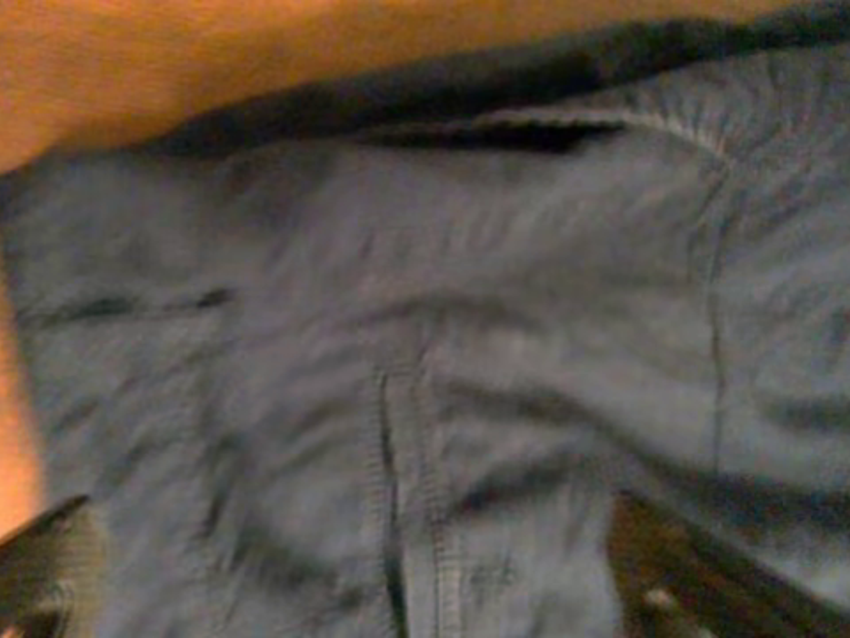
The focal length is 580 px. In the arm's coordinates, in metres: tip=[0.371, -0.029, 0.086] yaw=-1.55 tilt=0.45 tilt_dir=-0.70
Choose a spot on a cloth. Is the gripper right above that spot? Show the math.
Cloth: at (395, 330)
Going straight down, the gripper lands at: (269, 392)
Gap right in the picture ≈ 0.041 m
Gap up in the picture ≈ 0.019 m
Picture right, in the arm's axes = (cos(yaw), sin(yaw)) = (cos(-1.55), sin(-1.55)) = (0.021, -1.000)
Picture up, in the arm's axes = (-sin(yaw), cos(yaw)) = (1.000, 0.021)
Move = gap right * picture right + gap up * picture up = 0.041 * (0.021, -1.000) + 0.019 * (1.000, 0.021) = (0.020, -0.041) m
New position = tip + move = (0.371, -0.029) + (0.020, -0.041) = (0.391, -0.070) m
Length of the move = sqrt(0.020^2 + (-0.041)^2) = 0.046 m
Lined up (within 0.02 m)? 0.046 >= 0.02, so no
